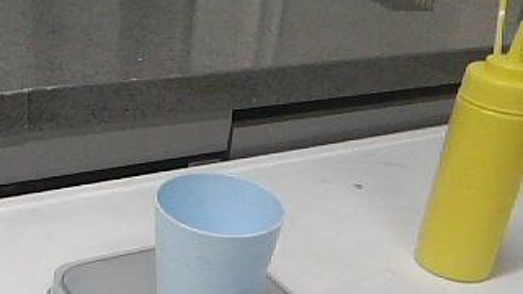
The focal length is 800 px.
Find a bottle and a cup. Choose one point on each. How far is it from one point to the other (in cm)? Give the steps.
Bottle: at (504, 93), depth: about 56.0 cm
Cup: at (210, 291), depth: about 44.5 cm
Difference in the image plane: about 24.2 cm
Depth difference = 56.0 - 44.5 = 11.5 cm
Straight-line distance = sqrt(difference in the image plane^2 + depth difference^2) = sqrt(24.2^2 + 11.5^2) = 26.8 cm
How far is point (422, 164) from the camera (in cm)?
84.9
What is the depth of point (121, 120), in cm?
69.1
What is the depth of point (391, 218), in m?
0.73
